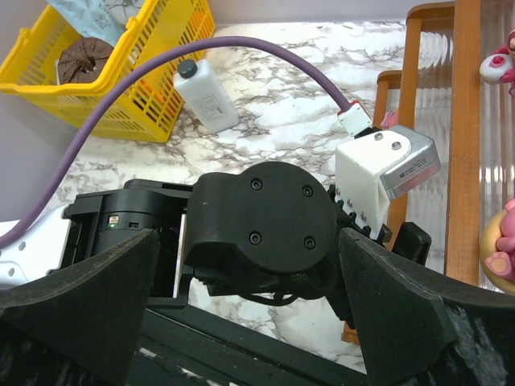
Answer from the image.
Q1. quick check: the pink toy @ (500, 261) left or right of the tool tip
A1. Looks like right.

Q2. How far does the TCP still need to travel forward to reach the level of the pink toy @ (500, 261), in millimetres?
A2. Roughly 11 millimetres ahead of the tips.

